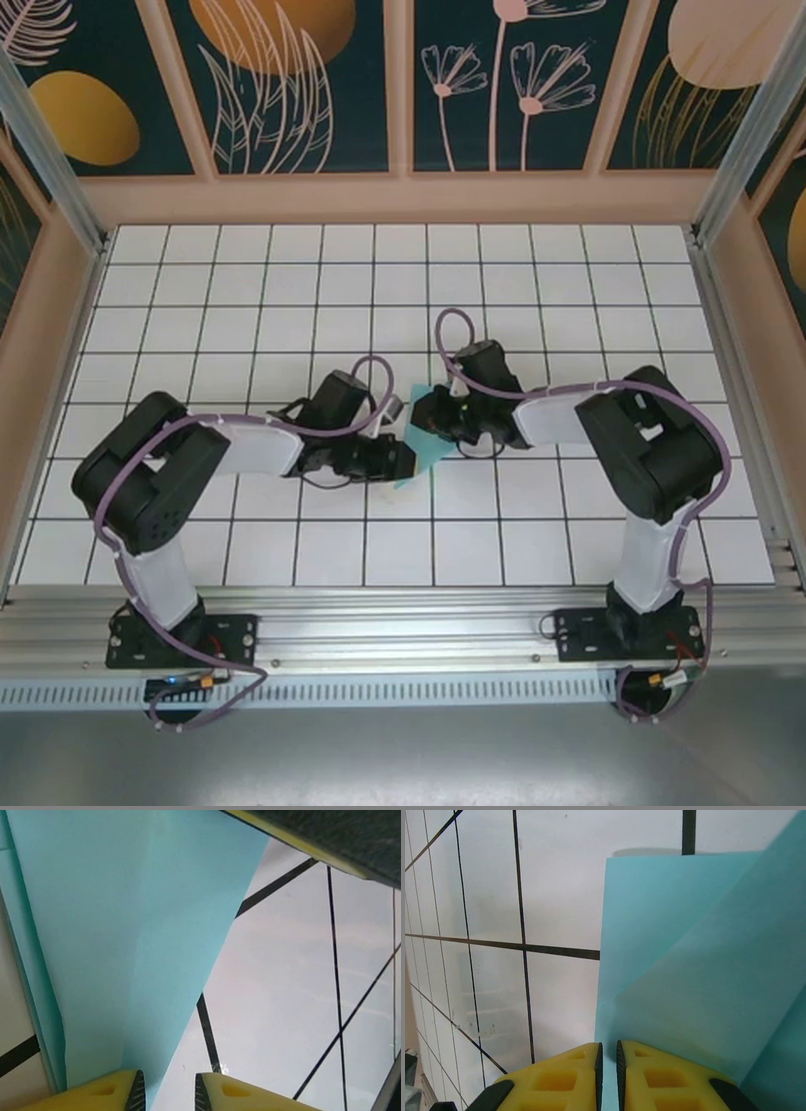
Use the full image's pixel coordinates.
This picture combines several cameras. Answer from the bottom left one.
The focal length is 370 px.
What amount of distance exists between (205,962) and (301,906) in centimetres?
6.5

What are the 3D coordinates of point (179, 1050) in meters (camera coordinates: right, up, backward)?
(-0.006, -0.027, -0.111)

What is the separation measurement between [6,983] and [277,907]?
104mm

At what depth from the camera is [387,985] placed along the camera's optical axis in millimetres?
278

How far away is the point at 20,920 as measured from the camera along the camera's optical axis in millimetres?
69

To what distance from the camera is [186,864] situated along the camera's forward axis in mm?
102

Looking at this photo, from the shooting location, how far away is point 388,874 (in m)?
0.047

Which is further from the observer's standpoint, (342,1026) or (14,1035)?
(342,1026)

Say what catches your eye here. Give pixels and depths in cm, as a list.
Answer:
- sheet (128,932): 9.0 cm

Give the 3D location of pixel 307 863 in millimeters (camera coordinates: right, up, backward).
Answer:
(44, 41, -159)

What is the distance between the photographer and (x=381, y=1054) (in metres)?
0.291

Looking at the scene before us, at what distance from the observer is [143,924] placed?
0.093 m

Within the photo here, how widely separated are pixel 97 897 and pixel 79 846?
0.039ft

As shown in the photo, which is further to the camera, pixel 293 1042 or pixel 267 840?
pixel 293 1042

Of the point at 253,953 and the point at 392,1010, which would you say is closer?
the point at 253,953

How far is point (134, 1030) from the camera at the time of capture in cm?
9.6

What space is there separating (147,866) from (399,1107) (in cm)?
32.6

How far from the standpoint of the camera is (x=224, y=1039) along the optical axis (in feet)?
0.421
